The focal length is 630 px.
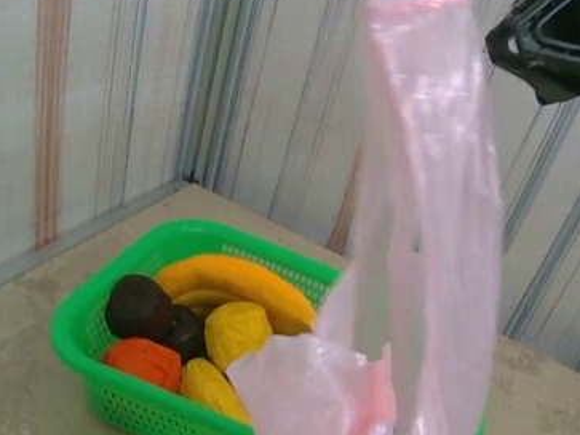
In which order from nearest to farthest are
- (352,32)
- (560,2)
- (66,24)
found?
(560,2), (66,24), (352,32)

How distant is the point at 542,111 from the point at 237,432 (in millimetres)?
560

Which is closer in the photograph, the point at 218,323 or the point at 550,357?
the point at 218,323

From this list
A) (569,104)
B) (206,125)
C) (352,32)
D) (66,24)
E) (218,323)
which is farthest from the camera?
(206,125)

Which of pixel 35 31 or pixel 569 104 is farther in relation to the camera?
pixel 569 104

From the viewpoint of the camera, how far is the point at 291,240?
91.2 cm

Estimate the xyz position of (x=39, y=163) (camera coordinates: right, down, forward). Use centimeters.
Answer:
(-27.9, -5.9, 72.9)

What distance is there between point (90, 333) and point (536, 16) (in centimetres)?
43.7

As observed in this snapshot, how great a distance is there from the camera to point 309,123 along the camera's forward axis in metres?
0.924

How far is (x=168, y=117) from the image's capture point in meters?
0.924

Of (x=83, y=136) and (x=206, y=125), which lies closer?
(x=83, y=136)

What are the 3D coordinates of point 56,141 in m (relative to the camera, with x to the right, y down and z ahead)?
(-0.264, -0.085, 0.741)

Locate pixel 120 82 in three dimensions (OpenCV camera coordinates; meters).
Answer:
(-0.206, -0.165, 0.797)

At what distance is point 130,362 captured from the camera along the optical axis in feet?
1.744

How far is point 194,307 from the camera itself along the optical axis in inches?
25.27

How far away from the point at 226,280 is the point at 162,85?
36.5cm

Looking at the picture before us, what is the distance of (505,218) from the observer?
0.841m

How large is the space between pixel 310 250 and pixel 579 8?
61.0 cm

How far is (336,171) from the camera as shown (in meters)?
0.932

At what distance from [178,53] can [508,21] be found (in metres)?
0.640

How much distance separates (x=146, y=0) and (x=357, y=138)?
32.8 cm

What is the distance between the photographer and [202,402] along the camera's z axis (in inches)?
21.63

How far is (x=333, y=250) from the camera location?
0.980m
